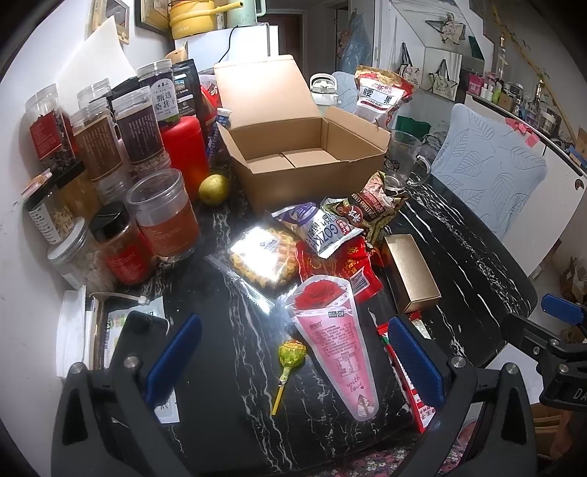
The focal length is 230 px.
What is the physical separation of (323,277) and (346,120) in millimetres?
369

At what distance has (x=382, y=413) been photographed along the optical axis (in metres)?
0.164

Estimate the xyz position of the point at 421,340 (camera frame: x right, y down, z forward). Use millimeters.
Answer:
(54, 39, 78)

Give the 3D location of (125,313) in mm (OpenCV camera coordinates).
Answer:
(-226, 89, 233)

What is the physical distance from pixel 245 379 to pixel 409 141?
48.4 cm

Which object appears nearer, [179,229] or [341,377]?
[341,377]

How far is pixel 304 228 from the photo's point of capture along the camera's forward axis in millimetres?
266

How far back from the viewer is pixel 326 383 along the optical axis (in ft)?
0.630

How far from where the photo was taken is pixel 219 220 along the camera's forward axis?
358 mm

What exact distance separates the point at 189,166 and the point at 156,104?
129 millimetres

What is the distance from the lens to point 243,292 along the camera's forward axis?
266 millimetres

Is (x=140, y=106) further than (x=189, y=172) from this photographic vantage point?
No

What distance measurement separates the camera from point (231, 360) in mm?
208

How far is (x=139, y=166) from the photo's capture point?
24.9cm

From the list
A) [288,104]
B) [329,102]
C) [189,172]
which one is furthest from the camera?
[329,102]

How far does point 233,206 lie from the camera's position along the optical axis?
15.13 inches

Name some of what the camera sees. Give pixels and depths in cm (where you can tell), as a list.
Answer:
- glass mug (404, 161)
- red canister (183, 154): 32.1 cm
- red bag (341, 268): 25.2 cm
- pink rose cone (338, 341): 19.8 cm
- black marble table (459, 257): 29.6 cm
- cashew bag (382, 94): 44.1 cm

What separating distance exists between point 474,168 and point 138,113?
931mm
